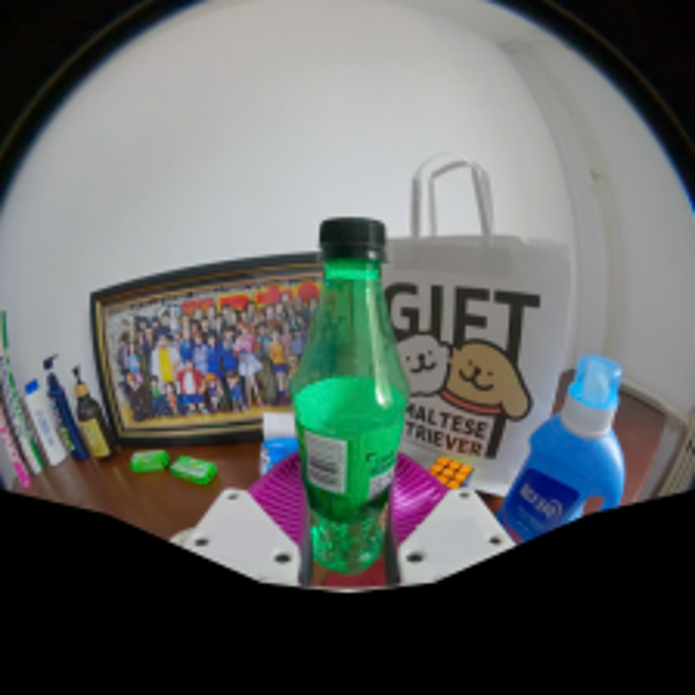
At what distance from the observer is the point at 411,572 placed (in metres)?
0.05

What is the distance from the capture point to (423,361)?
0.36 meters

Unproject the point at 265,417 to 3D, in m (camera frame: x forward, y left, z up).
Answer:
(0.359, 0.116, -0.099)

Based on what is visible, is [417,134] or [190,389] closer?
[190,389]

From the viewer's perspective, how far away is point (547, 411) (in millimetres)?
251

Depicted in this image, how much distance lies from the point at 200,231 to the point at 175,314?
18.3 cm

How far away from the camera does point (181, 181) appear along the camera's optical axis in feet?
1.39

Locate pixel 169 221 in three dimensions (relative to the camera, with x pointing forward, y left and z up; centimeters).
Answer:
(44.2, 38.6, 26.9)

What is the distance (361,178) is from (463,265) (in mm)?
392

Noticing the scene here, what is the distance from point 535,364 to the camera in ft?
0.83

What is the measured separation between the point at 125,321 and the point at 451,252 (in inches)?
24.02

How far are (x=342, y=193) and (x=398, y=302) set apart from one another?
0.33m

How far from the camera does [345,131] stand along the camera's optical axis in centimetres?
49.5

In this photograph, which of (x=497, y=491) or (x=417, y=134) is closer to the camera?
(x=497, y=491)

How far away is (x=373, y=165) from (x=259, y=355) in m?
0.50

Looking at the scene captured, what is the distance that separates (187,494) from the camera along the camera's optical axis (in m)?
0.33

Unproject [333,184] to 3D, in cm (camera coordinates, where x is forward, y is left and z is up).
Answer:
(52.4, 3.2, 35.8)

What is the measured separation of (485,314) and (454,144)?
2.069 feet

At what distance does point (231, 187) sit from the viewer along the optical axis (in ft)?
1.53

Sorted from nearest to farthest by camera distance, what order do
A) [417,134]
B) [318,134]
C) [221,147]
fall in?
1. [221,147]
2. [318,134]
3. [417,134]

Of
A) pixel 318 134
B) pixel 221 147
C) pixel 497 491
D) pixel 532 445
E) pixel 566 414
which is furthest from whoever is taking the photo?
pixel 318 134

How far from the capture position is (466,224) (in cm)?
63.1

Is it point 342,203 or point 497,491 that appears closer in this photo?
point 497,491
